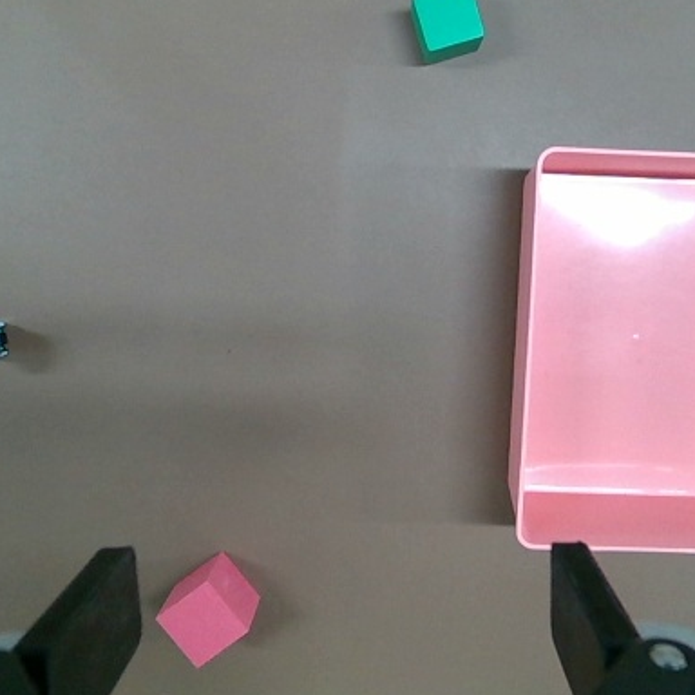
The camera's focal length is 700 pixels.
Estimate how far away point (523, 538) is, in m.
0.57
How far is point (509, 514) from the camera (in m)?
0.67
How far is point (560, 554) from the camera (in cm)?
13.8
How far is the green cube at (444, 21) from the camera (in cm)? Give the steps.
Physical span: about 5.2 cm
Edge pixels: (417, 29), (478, 12)
Span in pixels = sqrt((478 - 417)^2 + (29 - 12)^2) = 63 px
Distance = focal length * physical span / span in pixels = 700 * 5.2 / 63 = 57.8 cm
